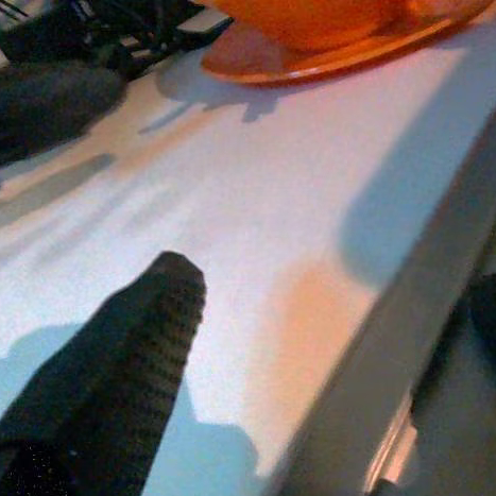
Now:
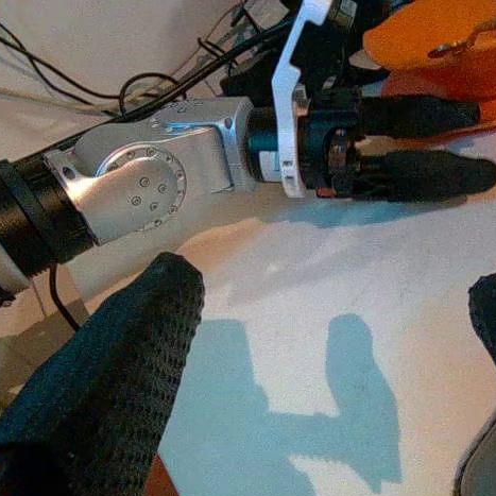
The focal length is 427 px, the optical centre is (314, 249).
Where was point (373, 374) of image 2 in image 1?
hidden
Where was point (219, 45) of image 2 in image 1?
[19, 7]
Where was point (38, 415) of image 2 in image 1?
on the gripper
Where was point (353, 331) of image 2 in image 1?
hidden
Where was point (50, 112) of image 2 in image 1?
out of view
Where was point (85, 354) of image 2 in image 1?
on the gripper
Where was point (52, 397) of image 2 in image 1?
on the gripper
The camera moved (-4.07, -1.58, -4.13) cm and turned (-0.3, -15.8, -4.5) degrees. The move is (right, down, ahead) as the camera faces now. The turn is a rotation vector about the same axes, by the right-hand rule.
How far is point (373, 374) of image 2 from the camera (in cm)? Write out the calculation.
Match in image 1: hidden, so can't triangulate
Depth by eye ~ 18.4 cm
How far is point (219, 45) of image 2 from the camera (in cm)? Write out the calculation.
Match in image 1: (19, 7)
Lens distortion: small
With the camera's turn undone = (19, 7) rotated by (0.3, 15.8, 4.5) degrees = (184, 19)
Disparity in x = 184 - 219 = -35 px
Pixels from centre = 184 - 314 = -130 px
Depth = (focal length * move right - pixels from centre * move ahead) / disparity = (427 * (-4.07) - (-130) * (-4.13)) / (-35) = (-1737.89 - 536.9) / (-35) = -2274.79 / (-35) = 65.0 cm
